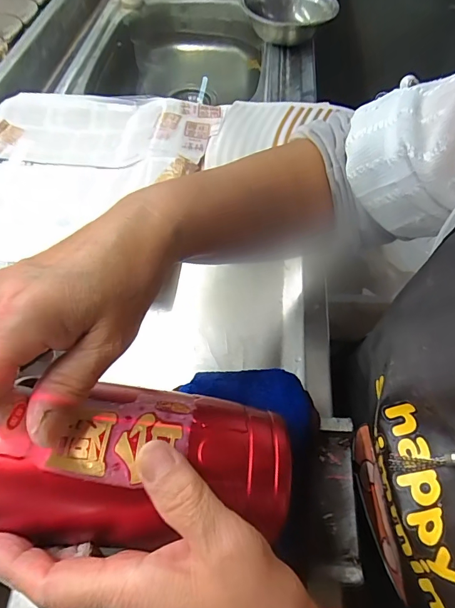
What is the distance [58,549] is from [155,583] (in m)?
0.069

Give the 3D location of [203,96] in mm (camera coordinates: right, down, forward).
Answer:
(-45, -380, 721)

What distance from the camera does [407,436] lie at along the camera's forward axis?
225 mm

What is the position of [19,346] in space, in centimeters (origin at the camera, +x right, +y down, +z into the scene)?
(-8.6, 1.8, 16.4)

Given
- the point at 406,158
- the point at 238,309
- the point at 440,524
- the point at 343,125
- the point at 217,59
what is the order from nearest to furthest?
the point at 440,524, the point at 406,158, the point at 343,125, the point at 238,309, the point at 217,59

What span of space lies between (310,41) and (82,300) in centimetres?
68.4

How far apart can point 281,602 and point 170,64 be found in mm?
924

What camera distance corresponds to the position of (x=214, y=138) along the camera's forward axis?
1.714 ft

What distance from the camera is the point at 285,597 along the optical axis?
0.162 meters

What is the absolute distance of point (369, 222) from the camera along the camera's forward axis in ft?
1.006

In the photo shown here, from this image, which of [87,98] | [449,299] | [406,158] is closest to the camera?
[449,299]

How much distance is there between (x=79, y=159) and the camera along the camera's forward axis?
1.752 ft

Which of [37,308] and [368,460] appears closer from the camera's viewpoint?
[37,308]

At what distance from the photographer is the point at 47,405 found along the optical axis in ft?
0.586

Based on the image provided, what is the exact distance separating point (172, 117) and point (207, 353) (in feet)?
1.152

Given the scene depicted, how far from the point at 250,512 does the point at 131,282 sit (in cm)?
13.5

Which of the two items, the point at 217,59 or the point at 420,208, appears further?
the point at 217,59

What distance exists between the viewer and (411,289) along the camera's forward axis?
26.5cm

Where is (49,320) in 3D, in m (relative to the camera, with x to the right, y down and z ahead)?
(-0.075, 0.007, 0.167)

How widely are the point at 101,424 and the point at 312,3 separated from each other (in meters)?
0.783

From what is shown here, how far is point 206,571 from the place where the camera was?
161 mm

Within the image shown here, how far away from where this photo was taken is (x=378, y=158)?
26.9cm

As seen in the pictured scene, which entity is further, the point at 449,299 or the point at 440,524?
the point at 449,299
